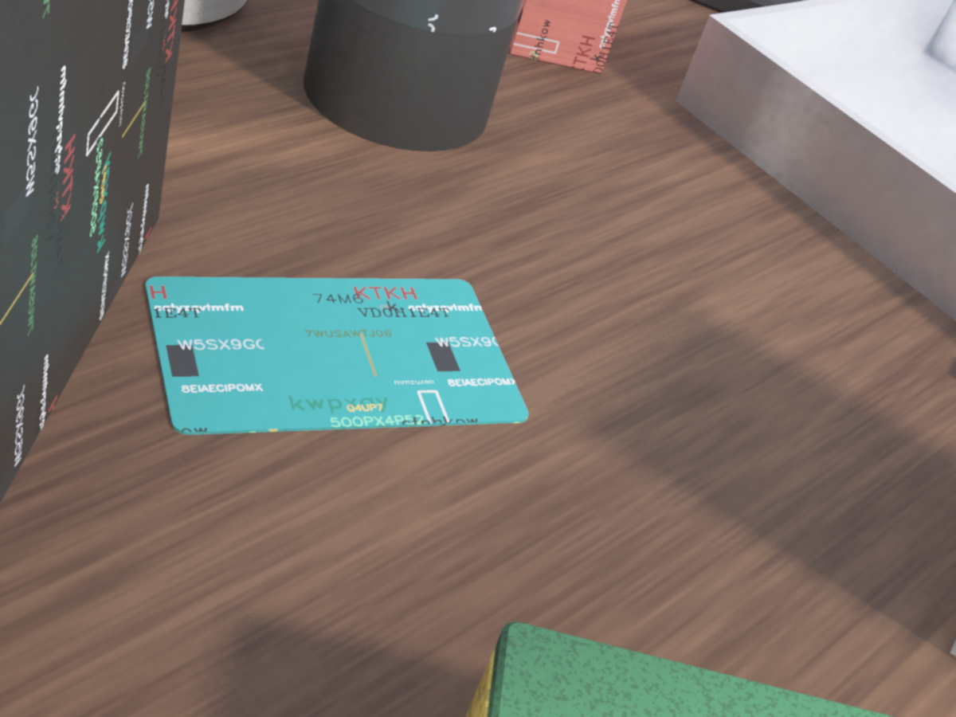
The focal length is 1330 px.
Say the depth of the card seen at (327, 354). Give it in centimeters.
32 centimeters
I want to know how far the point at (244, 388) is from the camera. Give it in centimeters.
31 centimeters
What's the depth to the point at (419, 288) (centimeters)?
35 centimeters
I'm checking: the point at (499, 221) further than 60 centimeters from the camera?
no
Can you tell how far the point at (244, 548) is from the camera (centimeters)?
27 centimeters
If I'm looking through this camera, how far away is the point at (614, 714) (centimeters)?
22 centimeters
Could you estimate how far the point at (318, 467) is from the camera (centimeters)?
30 centimeters
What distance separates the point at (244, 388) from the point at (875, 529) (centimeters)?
16 centimeters
